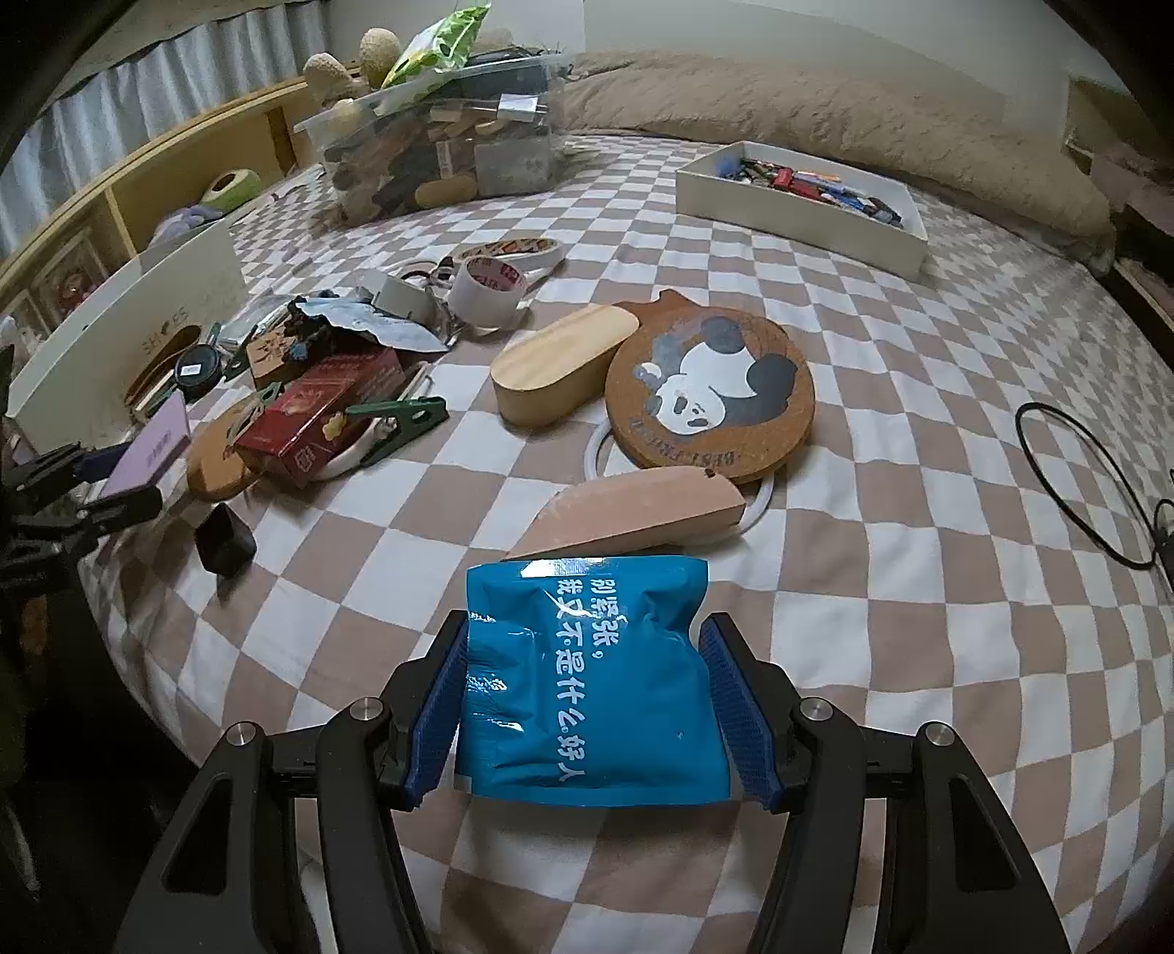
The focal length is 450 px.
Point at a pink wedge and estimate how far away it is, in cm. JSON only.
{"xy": [638, 514], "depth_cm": 15.6}
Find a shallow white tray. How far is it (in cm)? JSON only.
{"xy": [799, 213], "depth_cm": 33.9}
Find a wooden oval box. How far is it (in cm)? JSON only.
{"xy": [560, 374], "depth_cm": 19.9}
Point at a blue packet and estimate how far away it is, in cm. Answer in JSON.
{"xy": [594, 682], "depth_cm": 9.5}
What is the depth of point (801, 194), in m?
0.45
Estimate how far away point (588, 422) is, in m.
0.21
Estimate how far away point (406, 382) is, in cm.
22.6
